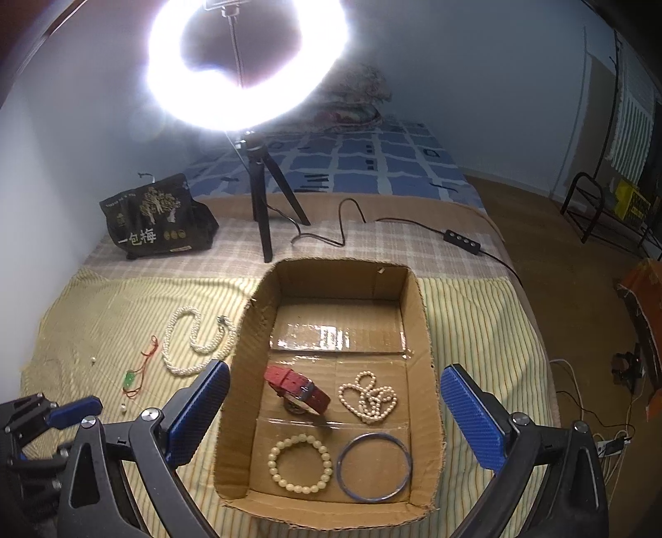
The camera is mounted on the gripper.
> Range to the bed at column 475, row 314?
30.4 cm.
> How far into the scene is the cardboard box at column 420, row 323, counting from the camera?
24.3 cm.
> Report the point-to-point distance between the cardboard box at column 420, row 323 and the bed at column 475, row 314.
12.1 cm.
